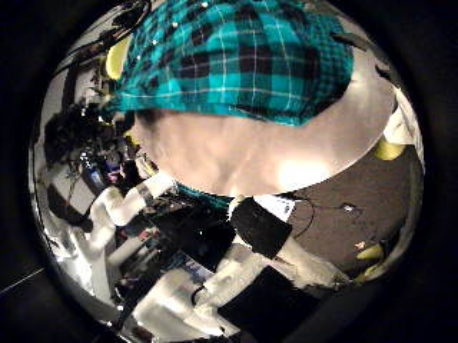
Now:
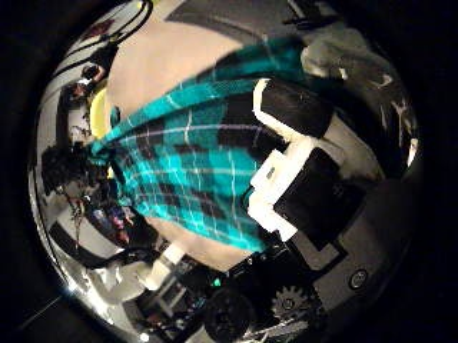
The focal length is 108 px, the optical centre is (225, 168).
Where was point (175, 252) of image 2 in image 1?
[158, 181]
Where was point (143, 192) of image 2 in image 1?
[150, 64]
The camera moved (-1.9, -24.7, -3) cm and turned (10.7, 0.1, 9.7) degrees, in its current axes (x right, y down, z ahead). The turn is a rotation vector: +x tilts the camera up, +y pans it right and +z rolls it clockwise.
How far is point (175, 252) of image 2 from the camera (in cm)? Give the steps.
Match in image 1: (158, 181)
Lens distortion: too large to triangulate
Depth by eye ≈ 44.3 cm
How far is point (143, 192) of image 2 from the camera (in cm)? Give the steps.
Match in image 1: (150, 64)
Lens distortion: too large to triangulate
Depth by eye ≈ 22.6 cm
